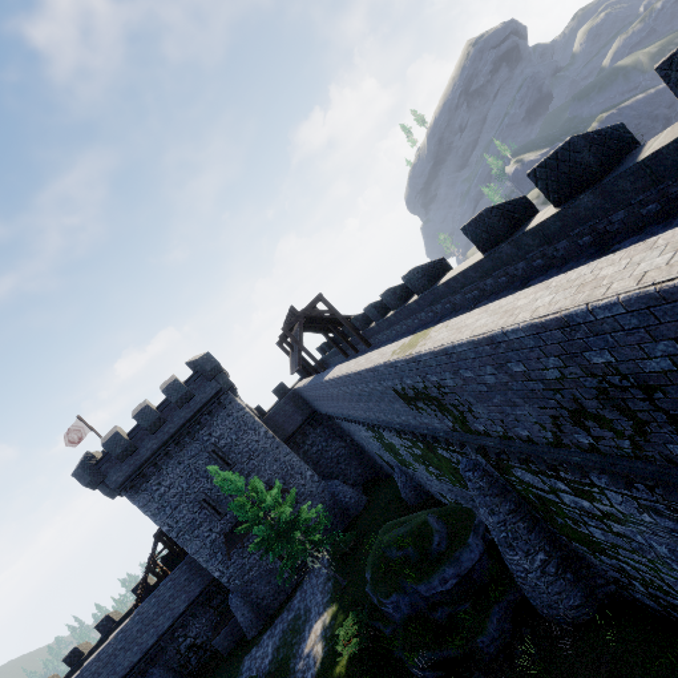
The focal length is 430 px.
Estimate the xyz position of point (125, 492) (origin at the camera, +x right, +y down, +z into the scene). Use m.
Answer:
(-14.78, 10.78, 30.77)

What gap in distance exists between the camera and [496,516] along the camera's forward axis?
12.9m

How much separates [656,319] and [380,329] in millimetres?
18089

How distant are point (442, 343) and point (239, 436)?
27814 mm

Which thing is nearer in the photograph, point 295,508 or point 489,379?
point 489,379

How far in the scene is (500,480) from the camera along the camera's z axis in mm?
12596

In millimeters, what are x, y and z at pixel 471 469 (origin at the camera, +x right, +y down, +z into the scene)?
(4248, 4194, 13192)

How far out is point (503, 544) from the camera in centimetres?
1309

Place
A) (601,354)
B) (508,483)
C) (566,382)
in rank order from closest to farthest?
(601,354) < (566,382) < (508,483)

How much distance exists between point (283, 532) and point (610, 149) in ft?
77.2

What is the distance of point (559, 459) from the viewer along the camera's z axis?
723 cm

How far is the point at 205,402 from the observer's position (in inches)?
1261

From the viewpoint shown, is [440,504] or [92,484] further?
[92,484]

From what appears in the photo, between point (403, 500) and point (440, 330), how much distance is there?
23.3 metres

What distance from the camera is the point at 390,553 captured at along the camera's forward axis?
1861cm

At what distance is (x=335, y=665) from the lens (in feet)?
65.5

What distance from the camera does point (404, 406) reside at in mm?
12324

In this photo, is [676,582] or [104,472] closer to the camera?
[676,582]

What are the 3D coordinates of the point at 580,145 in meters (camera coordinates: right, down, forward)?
(4.39, -3.50, 7.46)

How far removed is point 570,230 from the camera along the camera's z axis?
8.51 meters

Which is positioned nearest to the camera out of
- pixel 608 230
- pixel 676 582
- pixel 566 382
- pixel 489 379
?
pixel 566 382

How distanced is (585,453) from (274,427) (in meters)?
31.3

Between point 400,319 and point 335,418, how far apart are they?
15315 millimetres
